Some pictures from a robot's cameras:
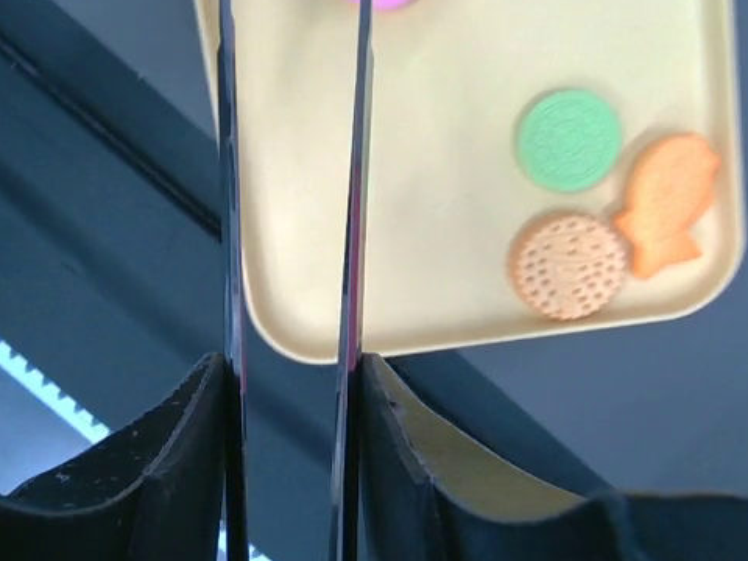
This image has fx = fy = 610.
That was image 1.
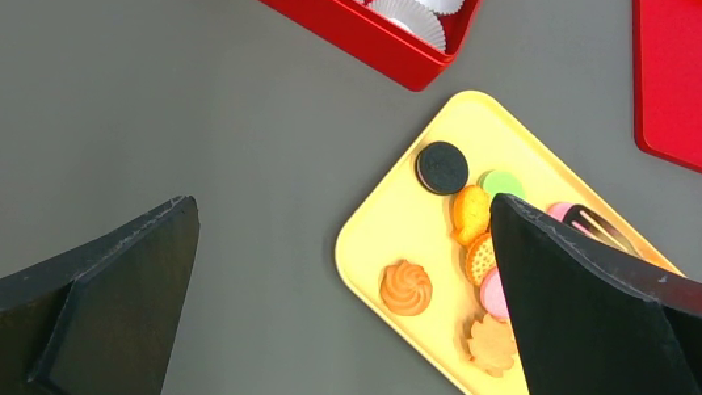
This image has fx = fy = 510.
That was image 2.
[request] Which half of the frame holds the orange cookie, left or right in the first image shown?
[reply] right
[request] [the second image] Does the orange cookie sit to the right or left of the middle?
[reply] right
